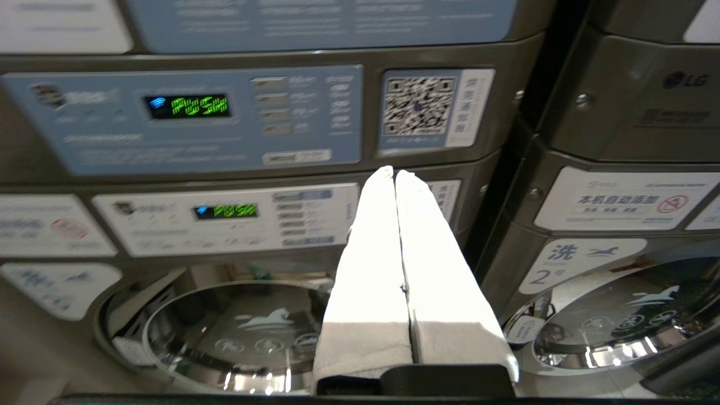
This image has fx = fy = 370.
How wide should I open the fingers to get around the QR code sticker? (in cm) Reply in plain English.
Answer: The QR code sticker measures 6.5 cm across.
